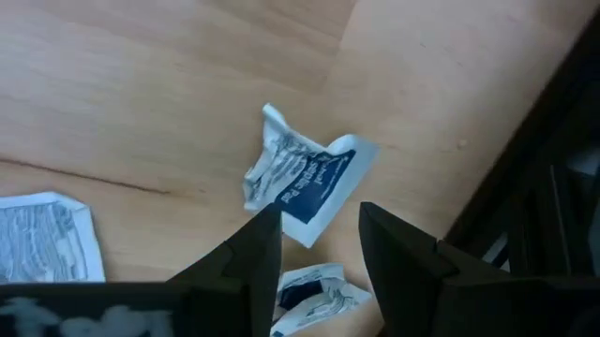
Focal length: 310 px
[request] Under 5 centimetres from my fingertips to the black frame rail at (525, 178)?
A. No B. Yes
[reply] A
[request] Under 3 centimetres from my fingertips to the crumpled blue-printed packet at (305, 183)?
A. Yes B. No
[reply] A
